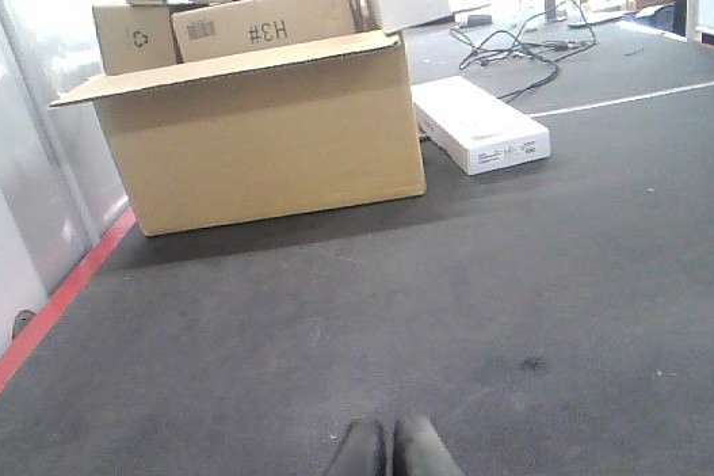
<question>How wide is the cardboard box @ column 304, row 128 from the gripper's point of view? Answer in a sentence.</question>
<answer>I'd estimate 24.5 centimeters.</answer>
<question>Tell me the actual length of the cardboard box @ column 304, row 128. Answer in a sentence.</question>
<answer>That's around 44.0 centimeters.</answer>
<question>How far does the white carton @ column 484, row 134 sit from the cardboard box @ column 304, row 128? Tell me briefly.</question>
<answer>Close to 30.9 centimeters.</answer>
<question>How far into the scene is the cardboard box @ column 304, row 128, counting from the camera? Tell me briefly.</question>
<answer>Close to 97.4 centimeters.</answer>
